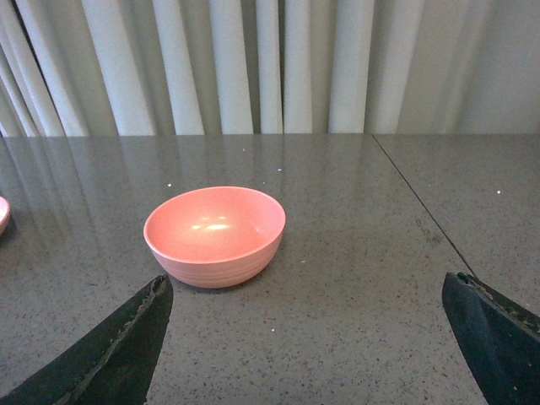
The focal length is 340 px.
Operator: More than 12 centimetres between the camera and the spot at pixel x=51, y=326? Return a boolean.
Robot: true
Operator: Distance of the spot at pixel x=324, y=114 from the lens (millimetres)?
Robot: Close to 733 millimetres.
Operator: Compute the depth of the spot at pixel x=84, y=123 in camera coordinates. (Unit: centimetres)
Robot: It's about 73.1 centimetres away.
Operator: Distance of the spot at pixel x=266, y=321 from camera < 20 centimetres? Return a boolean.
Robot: false
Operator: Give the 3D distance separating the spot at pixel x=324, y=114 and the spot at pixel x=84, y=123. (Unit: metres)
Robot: Roughly 0.525 metres.
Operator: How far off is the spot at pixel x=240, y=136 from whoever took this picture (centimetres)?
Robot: Approximately 70.7 centimetres.
